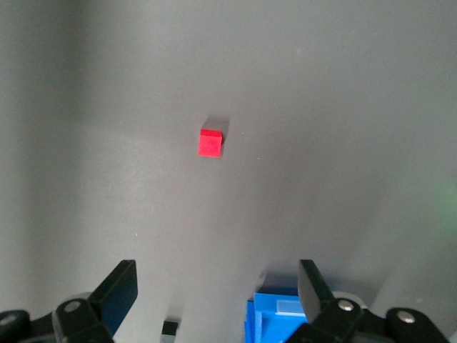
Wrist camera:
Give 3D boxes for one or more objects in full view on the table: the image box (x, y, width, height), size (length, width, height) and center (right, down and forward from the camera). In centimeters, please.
1. red cube: [198, 129, 24, 29]; [4.1, 3.6, 2.9]; [-3.1, -4.9, 47.1] cm

